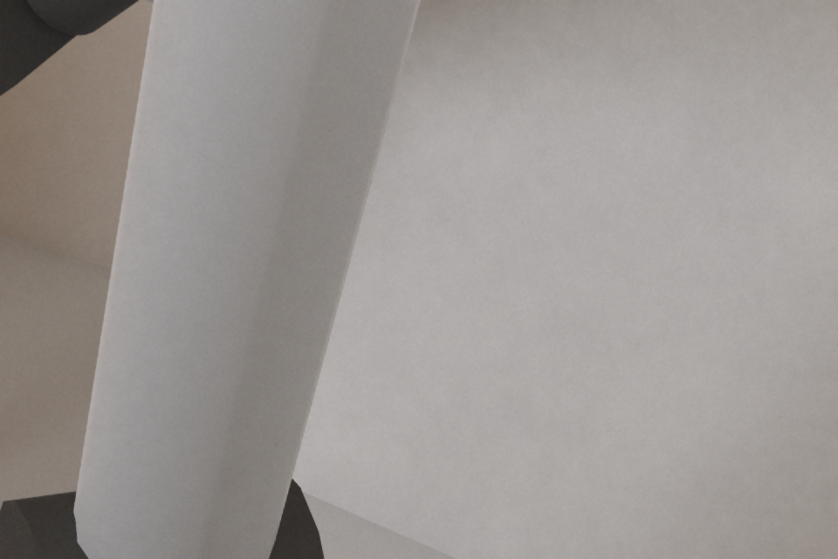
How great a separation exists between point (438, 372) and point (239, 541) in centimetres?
31.2

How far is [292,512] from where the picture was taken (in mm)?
488

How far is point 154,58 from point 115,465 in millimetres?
116

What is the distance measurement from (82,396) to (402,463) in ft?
8.43

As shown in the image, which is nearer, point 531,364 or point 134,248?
point 134,248

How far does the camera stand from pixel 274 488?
44.3cm

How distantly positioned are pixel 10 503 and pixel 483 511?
12.15 inches

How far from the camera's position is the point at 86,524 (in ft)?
1.49

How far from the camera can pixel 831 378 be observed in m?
0.63

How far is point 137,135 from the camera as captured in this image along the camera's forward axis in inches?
15.21

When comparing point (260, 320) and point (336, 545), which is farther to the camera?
point (336, 545)

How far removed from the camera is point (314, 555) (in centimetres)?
48.3

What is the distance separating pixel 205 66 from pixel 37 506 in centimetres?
17.0

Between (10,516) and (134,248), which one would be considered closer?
(134,248)

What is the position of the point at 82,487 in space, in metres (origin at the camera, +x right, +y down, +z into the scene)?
(-0.089, 0.055, 0.456)

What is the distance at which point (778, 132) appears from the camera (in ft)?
2.05

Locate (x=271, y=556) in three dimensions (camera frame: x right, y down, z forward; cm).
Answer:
(-4.1, 7.7, 47.8)

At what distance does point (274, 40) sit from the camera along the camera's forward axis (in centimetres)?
34.6

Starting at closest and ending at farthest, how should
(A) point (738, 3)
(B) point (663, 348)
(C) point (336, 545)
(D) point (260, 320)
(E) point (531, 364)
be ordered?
(D) point (260, 320) → (A) point (738, 3) → (B) point (663, 348) → (E) point (531, 364) → (C) point (336, 545)

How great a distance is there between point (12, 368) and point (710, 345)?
2.87 m

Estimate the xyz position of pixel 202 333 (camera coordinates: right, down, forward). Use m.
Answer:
(-0.050, 0.012, 0.395)

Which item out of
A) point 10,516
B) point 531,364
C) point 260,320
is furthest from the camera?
point 531,364

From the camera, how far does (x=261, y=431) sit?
1.379ft
